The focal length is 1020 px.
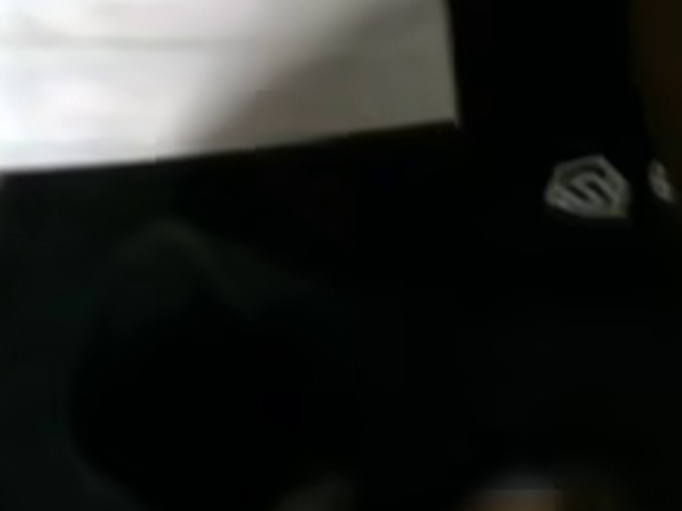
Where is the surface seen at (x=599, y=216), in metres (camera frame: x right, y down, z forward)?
(0.061, -0.009, 0.233)

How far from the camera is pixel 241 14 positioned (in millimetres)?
220

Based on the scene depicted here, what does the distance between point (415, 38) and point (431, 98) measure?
1.4 cm

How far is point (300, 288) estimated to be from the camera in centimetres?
23.7

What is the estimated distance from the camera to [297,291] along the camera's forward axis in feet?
0.780

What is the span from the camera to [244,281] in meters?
0.237

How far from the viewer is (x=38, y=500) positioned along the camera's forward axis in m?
0.247

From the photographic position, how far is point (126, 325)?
23.7 centimetres

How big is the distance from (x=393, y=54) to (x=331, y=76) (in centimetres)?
1.5

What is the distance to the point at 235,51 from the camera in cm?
22.1

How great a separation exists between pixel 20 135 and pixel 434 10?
3.71 inches

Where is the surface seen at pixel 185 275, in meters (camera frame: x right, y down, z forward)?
(-0.034, 0.004, 0.235)

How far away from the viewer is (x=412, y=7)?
0.223m

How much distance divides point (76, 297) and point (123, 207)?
0.91 inches

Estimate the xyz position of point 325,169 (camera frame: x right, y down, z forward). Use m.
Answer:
(-0.003, -0.020, 0.230)

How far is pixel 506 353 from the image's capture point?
0.790 ft
